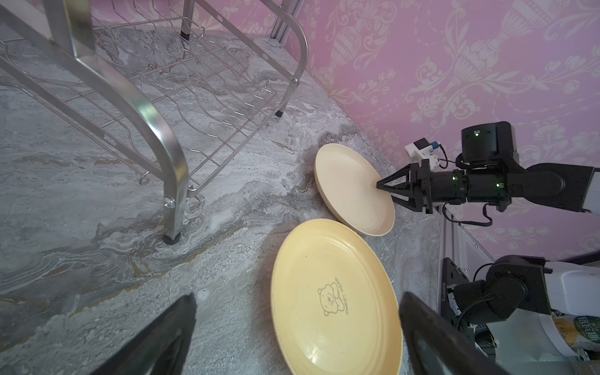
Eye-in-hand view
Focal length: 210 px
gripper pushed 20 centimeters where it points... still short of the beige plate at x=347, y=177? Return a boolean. true
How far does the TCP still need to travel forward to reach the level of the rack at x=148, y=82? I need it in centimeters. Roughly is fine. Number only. 29
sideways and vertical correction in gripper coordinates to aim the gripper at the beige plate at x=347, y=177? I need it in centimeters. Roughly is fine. right 11 and down 11
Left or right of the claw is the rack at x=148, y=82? left
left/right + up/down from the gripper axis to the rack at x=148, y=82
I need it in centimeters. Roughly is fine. left 22 and up 7
